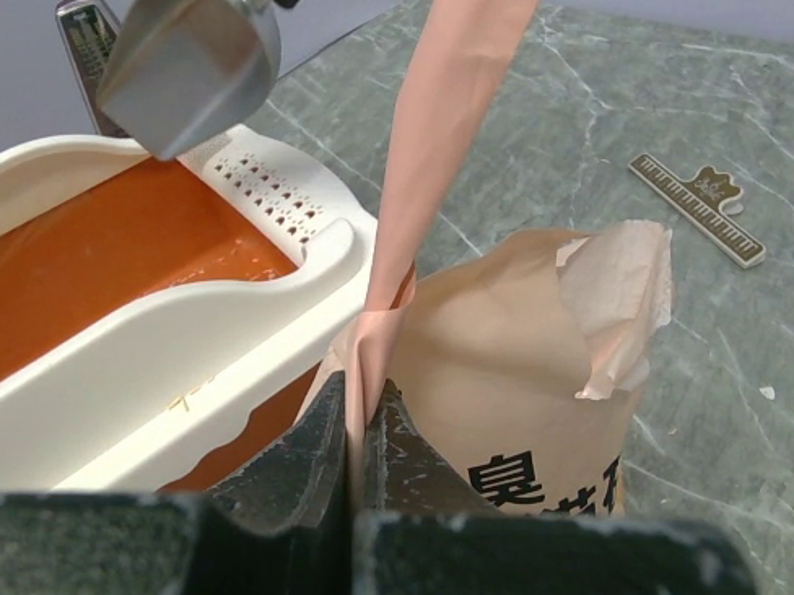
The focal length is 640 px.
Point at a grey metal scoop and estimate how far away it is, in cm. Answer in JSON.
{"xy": [194, 57], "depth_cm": 34.6}
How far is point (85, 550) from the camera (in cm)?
3.3
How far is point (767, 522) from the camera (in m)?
0.346
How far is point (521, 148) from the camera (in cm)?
61.3
